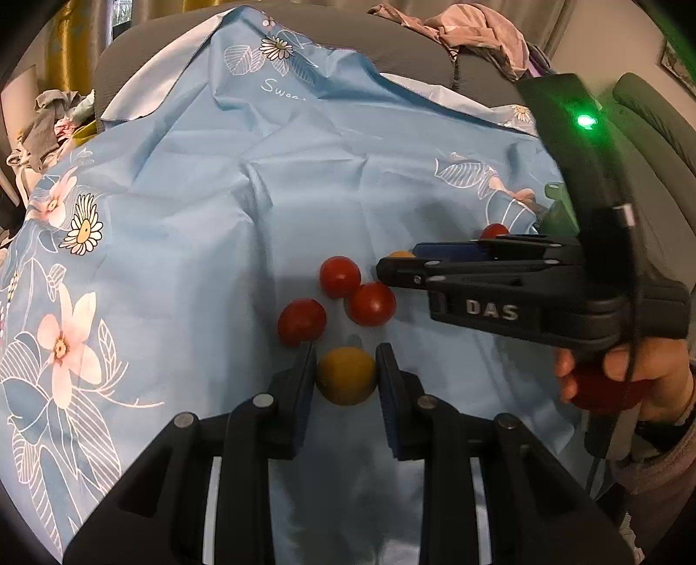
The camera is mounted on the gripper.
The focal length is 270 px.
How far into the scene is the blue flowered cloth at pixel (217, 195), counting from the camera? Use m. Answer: 0.161 metres
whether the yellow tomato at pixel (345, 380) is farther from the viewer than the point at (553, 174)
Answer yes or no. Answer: No
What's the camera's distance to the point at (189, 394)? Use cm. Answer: 11.9 centimetres
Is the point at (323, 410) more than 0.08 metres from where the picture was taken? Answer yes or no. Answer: Yes
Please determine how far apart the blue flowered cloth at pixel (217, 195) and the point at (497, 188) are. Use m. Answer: 0.290 metres
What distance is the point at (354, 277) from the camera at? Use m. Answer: 0.168 metres
